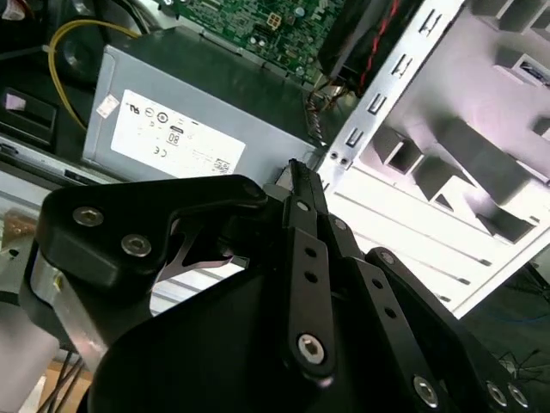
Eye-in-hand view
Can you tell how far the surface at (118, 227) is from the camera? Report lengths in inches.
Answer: 3.1 inches
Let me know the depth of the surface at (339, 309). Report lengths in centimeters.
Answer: 9.1 centimeters
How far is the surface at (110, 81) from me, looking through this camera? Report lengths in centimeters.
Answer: 19.7 centimeters
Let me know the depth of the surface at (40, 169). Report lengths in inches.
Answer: 8.6 inches
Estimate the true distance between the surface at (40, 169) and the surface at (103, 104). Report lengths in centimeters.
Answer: 6.3 centimeters
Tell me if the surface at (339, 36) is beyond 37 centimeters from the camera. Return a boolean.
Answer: false
